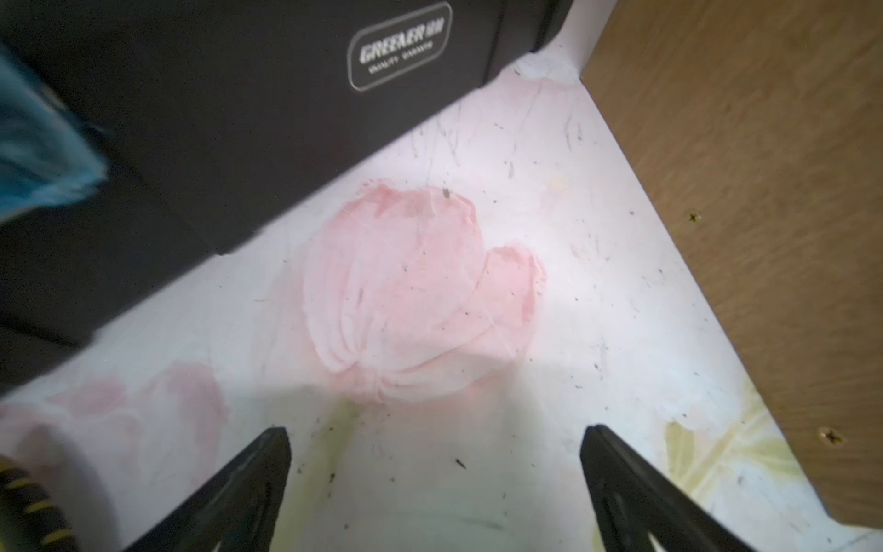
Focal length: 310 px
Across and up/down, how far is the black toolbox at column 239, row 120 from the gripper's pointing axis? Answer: It's 0.064 metres left and 0.083 metres up in the gripper's frame.
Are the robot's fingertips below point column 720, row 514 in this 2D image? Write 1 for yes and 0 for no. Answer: 0.
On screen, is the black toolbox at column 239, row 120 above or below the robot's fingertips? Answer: The black toolbox at column 239, row 120 appears above the robot's fingertips in the picture.
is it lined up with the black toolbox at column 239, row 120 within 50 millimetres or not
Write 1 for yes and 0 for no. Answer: 0
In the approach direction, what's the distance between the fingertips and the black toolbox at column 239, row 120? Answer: Roughly 0.048 metres ahead of the tips.
